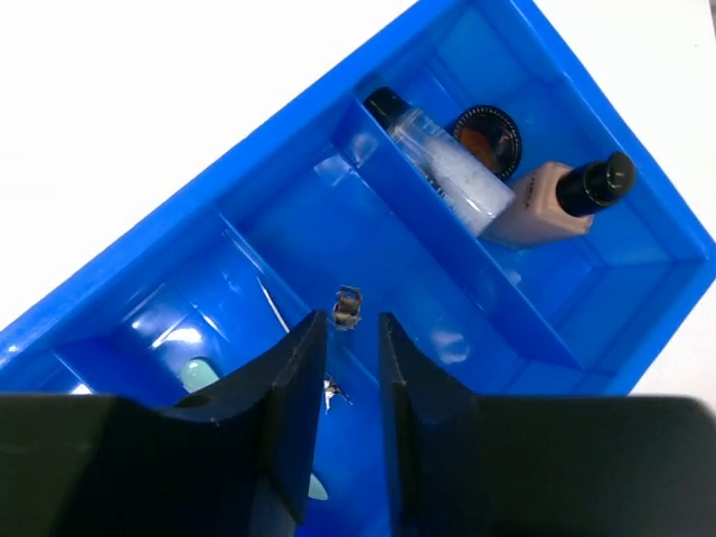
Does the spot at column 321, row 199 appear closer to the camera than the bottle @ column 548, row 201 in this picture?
no
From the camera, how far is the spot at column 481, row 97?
Roughly 0.258 metres from the viewpoint.
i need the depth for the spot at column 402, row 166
The spot at column 402, row 166 sits about 0.213 metres away.
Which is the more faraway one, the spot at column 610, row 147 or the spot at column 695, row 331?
The spot at column 695, row 331, it's more distant.
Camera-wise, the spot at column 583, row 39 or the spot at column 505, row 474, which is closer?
The spot at column 505, row 474 is closer.
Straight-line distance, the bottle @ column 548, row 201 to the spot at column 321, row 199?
About 0.122 metres, straight-line.
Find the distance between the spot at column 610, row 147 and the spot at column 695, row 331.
Close to 0.198 metres.
